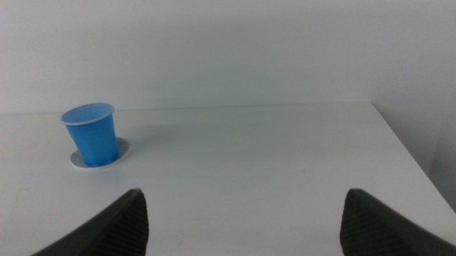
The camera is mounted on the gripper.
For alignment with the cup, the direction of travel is left.
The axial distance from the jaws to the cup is 31.0 centimetres.
